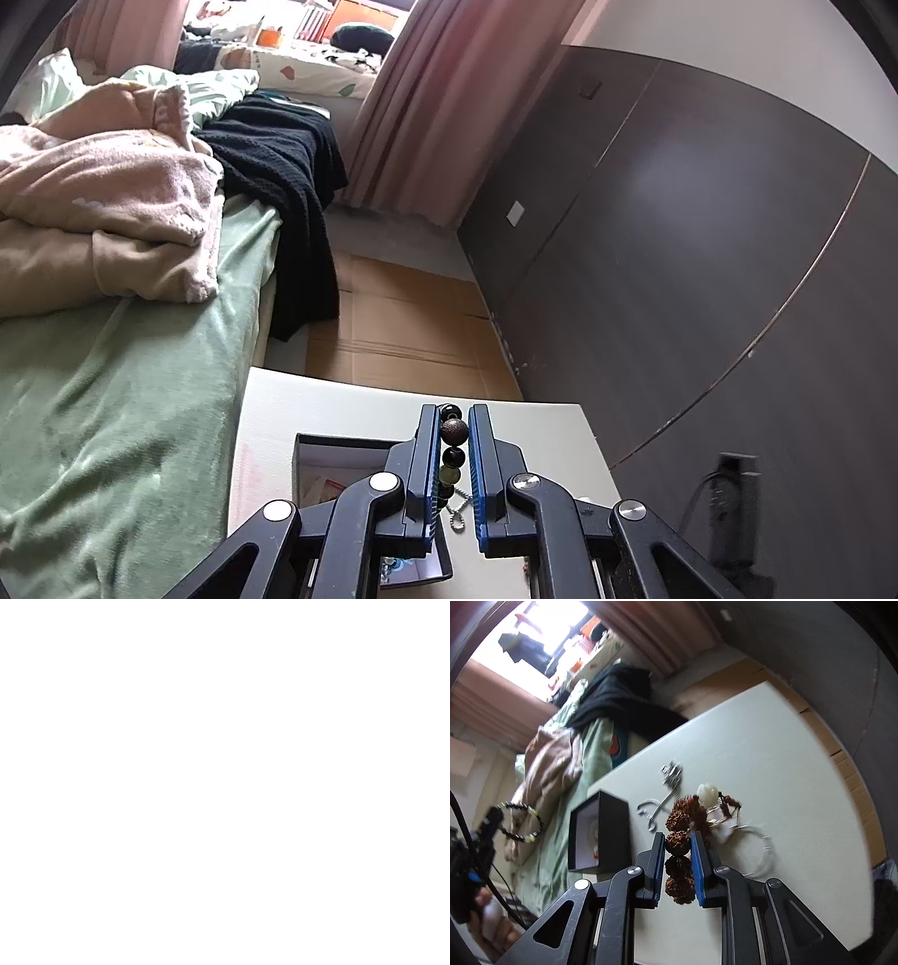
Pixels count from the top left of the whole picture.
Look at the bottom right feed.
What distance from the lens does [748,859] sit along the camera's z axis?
5.85 inches

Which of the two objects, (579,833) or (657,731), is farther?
(657,731)

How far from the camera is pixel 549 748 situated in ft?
1.58

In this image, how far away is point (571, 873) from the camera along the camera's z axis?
0.32 meters

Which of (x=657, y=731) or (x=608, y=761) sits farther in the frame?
(x=657, y=731)

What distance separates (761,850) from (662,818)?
0.13m

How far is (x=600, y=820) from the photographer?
21.4cm

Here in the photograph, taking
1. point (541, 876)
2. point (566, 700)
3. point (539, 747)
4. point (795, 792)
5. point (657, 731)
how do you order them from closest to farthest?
point (795, 792)
point (541, 876)
point (539, 747)
point (657, 731)
point (566, 700)

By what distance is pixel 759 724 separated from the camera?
0.19 meters

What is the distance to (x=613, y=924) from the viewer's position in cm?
4.3

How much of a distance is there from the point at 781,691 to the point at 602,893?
3.231 ft

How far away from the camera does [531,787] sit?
47.8 centimetres

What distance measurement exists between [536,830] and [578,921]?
700mm

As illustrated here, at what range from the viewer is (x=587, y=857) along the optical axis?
261 mm

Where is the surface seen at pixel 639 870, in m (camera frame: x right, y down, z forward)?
(-0.017, 0.036, 0.075)

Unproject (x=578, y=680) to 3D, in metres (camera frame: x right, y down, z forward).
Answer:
(-0.923, -1.060, 1.168)

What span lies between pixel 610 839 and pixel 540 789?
0.47 m
